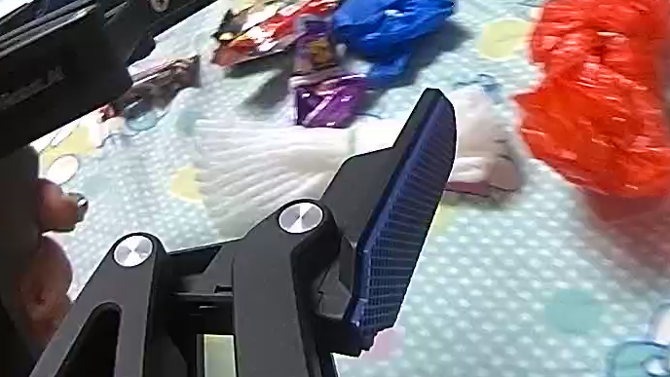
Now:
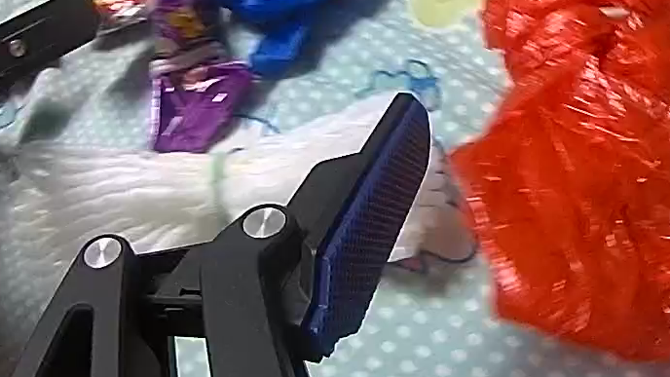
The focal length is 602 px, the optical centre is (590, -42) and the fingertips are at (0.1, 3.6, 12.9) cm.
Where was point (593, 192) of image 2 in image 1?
[591, 124]
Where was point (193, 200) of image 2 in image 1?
[334, 153]
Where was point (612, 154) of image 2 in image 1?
[601, 104]
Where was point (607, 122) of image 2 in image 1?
[599, 88]
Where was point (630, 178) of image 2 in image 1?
[613, 117]
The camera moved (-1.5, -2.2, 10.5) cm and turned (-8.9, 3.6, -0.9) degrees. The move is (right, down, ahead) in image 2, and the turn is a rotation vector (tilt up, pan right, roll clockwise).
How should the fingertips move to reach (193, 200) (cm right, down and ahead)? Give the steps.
Same point in image 1: (334, 153)
Lens distortion: too large to triangulate
Depth by eye ~ 13.2 cm
Right of the camera ~ -11.2 cm
Down from the camera ~ 6.8 cm
From the fingertips = (right, down, depth) - fingertips = (-11.2, 6.8, 13.2) - (0.1, 3.6, 12.9) = (-11.3, 3.2, 0.3) cm
Between the fingers? no
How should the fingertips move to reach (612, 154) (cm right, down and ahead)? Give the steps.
Same point in image 1: (601, 104)
Lens distortion: small
With the camera's turn undone = (601, 104) rotated by (8.9, -3.6, 0.9) degrees = (562, 8)
Parallax in y = 8 - 154 = -146 px
Pixels from centre = 8 - (-42) = 50 px
Depth = (focal length * move down - pixels from centre * move ahead) / parallax = (602 * (-2.2) - 50 * 10.5) / (-146) = (-1324.4 - 525) / (-146) = -1849.4 / (-146) = 12.7 cm
Right of the camera ~ 0.5 cm
Down from the camera ~ 4.3 cm
From the fingertips = (right, down, depth) - fingertips = (0.5, 4.3, 12.7) - (0.1, 3.6, 12.9) = (0.4, 0.7, -0.2) cm
Between the fingers? yes
